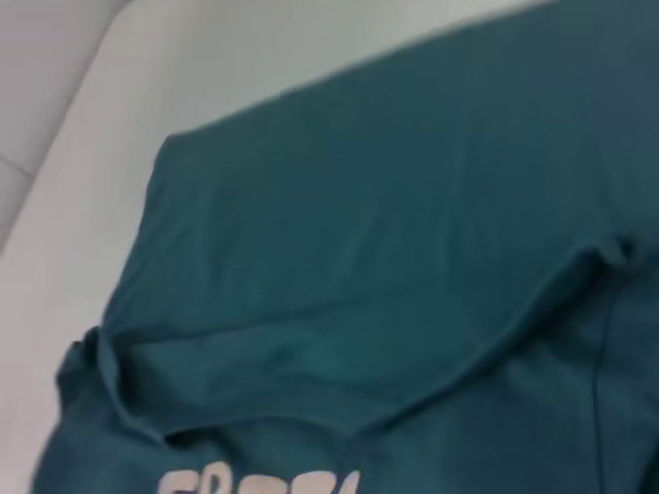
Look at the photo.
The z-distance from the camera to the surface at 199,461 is 43 cm.
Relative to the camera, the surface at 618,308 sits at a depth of 31 cm.
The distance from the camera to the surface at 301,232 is 49 cm.
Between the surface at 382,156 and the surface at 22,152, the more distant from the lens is the surface at 22,152.
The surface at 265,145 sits 59 cm from the camera.
